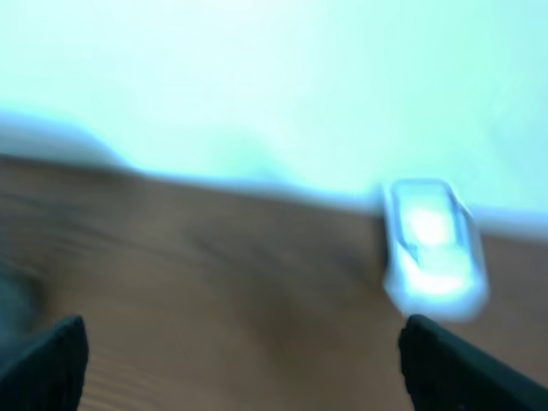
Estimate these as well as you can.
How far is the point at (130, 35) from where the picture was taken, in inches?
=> 16in.
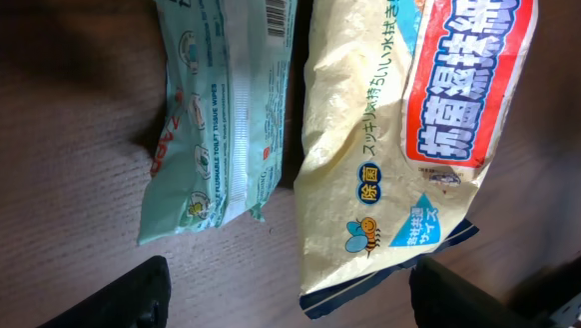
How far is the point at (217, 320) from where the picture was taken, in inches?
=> 8in.
